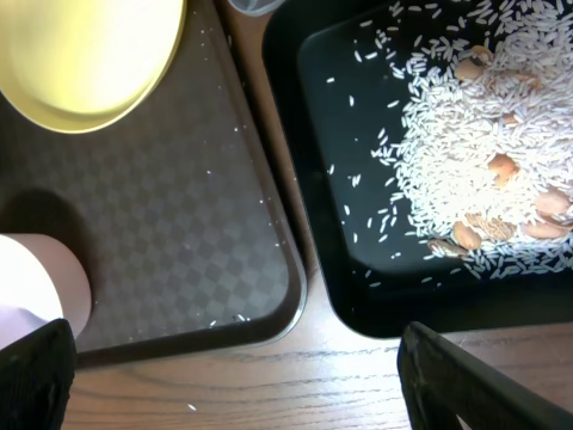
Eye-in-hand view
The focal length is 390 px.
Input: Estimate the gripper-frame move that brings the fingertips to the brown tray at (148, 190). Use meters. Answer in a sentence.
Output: In the gripper frame, the offset from the fingertips to the brown tray at (148, 190) is 0.064 metres left, 0.034 metres down and 0.200 metres forward.
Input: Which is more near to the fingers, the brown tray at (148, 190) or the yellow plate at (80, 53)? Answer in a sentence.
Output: Pretty sure it's the brown tray.
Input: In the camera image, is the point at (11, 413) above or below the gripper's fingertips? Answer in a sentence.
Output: The point at (11, 413) appears below the gripper's fingertips in the camera image.
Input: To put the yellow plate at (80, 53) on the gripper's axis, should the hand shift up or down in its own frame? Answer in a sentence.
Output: In the tool frame, pointing straight at the yellow plate at (80, 53) requires the gripper to move up.
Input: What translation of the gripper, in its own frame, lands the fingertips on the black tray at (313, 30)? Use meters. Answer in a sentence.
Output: The black tray at (313, 30) is 0.047 metres right, 0.075 metres up and 0.179 metres forward.
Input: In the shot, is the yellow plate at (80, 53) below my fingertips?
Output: No.
